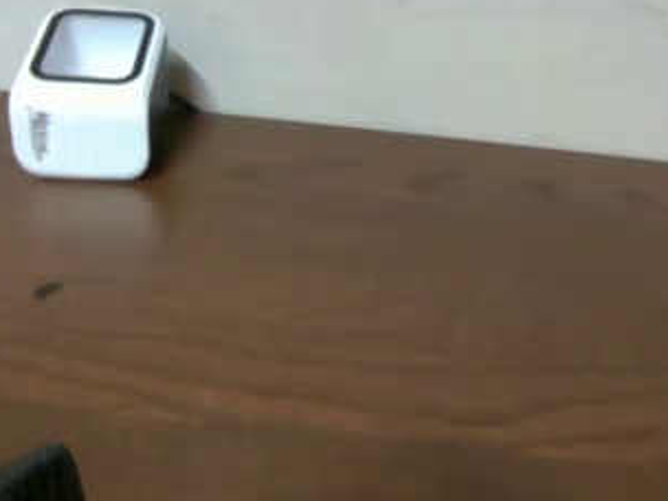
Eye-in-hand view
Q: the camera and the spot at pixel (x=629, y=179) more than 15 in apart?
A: Yes.
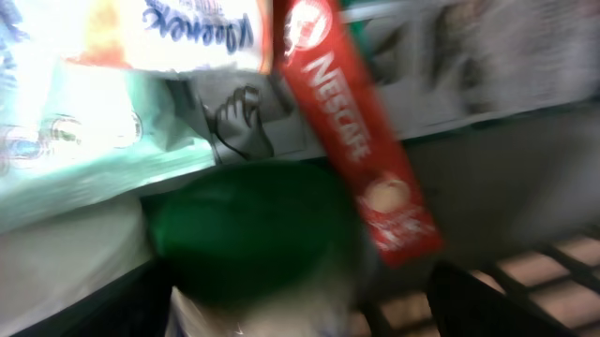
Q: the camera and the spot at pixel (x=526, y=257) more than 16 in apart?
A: No.
